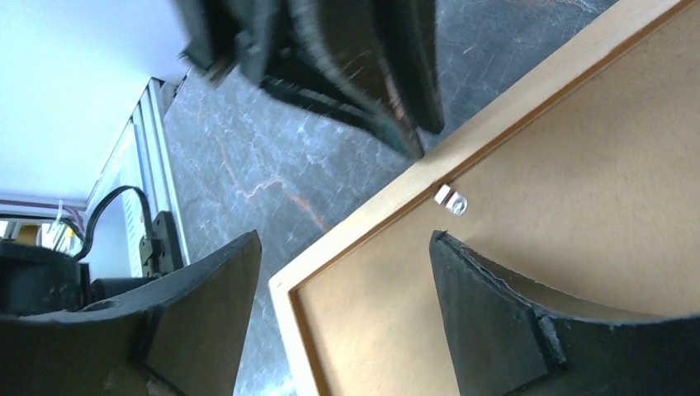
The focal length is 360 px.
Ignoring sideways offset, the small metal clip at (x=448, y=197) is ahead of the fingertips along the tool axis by 2.5 cm.
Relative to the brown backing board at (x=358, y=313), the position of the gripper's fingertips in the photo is higher.
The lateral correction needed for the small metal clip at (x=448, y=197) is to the right.
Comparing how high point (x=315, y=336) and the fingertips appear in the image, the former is lower.
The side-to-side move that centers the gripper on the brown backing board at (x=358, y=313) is 0.7 cm to the right.
